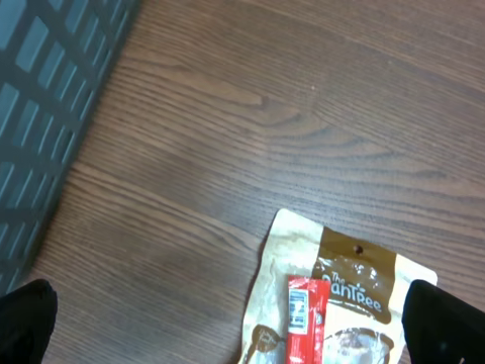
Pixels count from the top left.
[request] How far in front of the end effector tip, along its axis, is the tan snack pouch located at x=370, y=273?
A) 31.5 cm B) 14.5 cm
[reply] B
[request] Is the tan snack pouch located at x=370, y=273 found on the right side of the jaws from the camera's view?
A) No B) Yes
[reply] B
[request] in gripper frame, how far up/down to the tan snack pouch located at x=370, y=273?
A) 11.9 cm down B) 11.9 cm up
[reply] A
